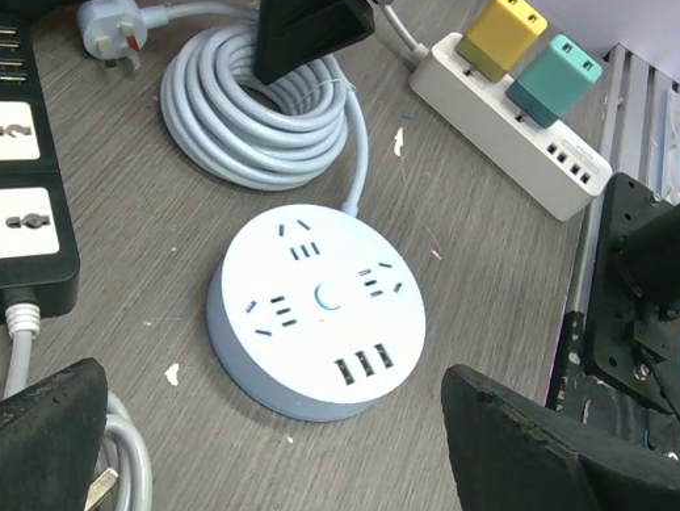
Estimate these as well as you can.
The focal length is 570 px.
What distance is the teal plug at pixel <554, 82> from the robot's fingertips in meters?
0.342

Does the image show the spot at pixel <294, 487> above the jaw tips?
no

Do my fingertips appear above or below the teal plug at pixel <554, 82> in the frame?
below

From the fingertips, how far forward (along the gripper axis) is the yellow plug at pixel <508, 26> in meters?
0.304

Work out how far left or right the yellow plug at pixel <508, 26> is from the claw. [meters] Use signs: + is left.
-0.155

